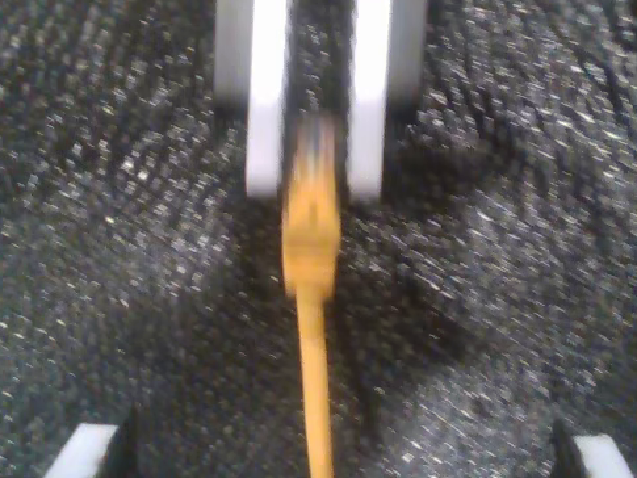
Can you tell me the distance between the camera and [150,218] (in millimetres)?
422

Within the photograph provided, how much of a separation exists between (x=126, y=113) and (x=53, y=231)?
2.84 inches

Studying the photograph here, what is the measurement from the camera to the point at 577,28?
41.2 cm

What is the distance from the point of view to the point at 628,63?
1.346 ft

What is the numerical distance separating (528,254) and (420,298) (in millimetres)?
61

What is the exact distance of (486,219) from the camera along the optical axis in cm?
41.5

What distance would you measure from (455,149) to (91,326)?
0.210m

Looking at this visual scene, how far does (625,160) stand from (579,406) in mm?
130

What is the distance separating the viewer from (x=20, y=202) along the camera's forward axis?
42.3 cm

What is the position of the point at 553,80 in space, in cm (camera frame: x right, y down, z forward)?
(12.1, -8.2, 41.2)

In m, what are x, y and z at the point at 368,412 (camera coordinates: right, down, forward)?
(0.026, 0.091, 0.416)

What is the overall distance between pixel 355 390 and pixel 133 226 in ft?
0.472

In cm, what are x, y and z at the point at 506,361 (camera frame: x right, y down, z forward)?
(9.9, 6.5, 41.7)

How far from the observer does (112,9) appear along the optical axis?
0.425 metres

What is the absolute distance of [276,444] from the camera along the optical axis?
0.416 meters

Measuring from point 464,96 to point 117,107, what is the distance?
0.591 ft

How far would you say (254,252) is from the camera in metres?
0.421

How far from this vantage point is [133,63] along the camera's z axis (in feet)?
1.389
